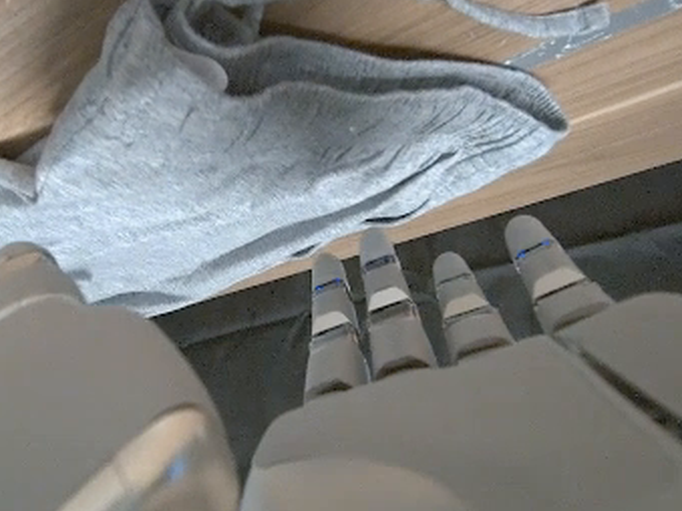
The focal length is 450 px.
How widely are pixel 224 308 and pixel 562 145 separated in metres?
0.393

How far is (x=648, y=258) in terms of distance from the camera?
1.440 ft

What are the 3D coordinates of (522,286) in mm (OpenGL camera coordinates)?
(170, -28, -462)

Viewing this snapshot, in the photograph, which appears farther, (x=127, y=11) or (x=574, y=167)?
(x=574, y=167)

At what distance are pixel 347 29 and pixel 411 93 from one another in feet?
0.119

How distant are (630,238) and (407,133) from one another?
320 mm

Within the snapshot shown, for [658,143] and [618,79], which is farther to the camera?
[658,143]

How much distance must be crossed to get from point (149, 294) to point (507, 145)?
32.6 centimetres

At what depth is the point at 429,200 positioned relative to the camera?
282mm

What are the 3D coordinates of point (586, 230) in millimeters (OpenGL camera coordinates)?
(223, 21, -458)

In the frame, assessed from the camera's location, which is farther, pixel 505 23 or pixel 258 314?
pixel 258 314

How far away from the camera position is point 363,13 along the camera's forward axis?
0.178 m

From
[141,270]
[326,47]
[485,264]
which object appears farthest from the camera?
[485,264]

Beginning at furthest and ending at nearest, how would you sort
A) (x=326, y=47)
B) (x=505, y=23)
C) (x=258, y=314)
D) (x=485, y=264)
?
(x=258, y=314), (x=485, y=264), (x=505, y=23), (x=326, y=47)

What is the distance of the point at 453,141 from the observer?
24.7 cm

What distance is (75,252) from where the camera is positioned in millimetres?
248

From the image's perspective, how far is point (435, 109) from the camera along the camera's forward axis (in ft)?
0.689

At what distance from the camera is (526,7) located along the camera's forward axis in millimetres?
205

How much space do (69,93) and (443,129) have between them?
0.564ft

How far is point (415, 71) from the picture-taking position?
0.666 feet

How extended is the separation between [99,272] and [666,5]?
347mm

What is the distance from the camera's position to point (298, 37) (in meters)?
0.179

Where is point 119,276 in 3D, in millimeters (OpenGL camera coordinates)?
(-170, -15, -320)
